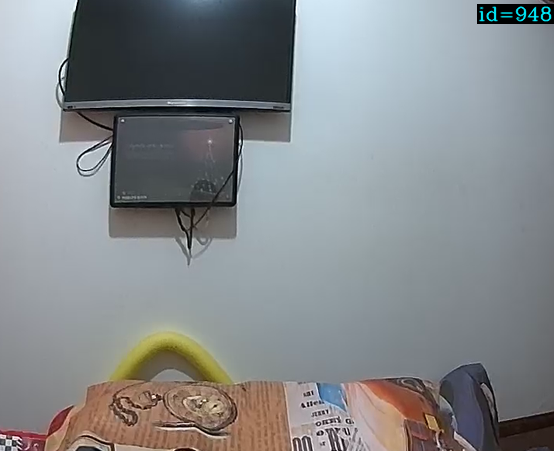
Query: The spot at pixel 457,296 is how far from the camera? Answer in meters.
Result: 1.73
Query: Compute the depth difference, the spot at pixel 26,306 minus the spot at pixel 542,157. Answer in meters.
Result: -0.37
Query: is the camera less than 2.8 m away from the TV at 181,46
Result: Yes
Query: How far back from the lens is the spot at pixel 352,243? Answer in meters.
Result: 1.64
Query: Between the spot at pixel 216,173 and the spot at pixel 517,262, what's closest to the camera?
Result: spot at pixel 216,173
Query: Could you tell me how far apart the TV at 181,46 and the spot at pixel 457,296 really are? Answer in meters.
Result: 1.34
